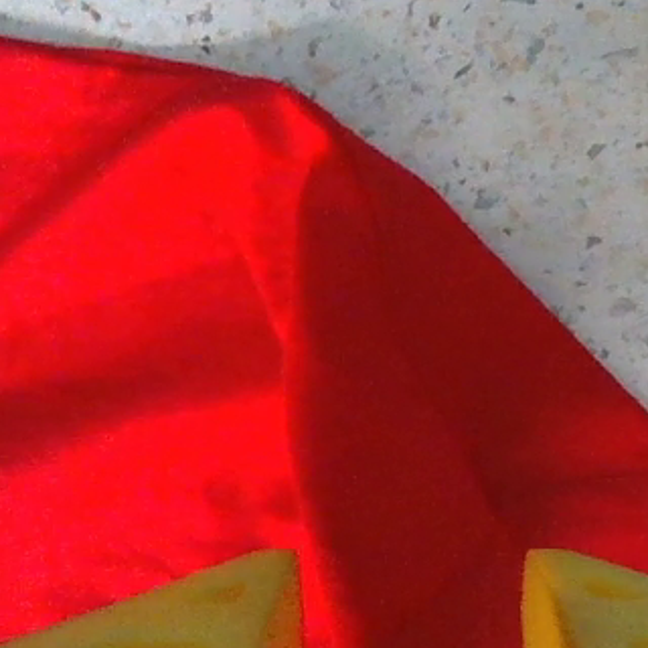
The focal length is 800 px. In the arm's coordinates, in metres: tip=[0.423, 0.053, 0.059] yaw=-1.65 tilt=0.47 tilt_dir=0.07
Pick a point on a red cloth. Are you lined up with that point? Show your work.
Red cloth: at (106, 325)
Spot straight below the gripper: (425, 522)
Offset right in the picture ≈ -0.058 m
Offset up in the picture ≈ 0.031 m
Picture right, in the arm's axes = (cos(yaw), sin(yaw)) = (cos(-1.65), sin(-1.65)) = (-0.079, -0.997)
Picture up, in the arm's axes = (-sin(yaw), cos(yaw)) = (0.997, -0.079)
Move = offset right * picture right + offset up * picture up = -0.058 * (-0.079, -0.997) + 0.031 * (0.997, -0.079) = (0.035, 0.055) m
New position = tip + move = (0.423, 0.053) + (0.035, 0.055) = (0.458, 0.108) m
Length of the move = sqrt(0.035^2 + 0.055^2) = 0.065 m
Lined up (within 0.02 m)? 0.065 >= 0.02, so no
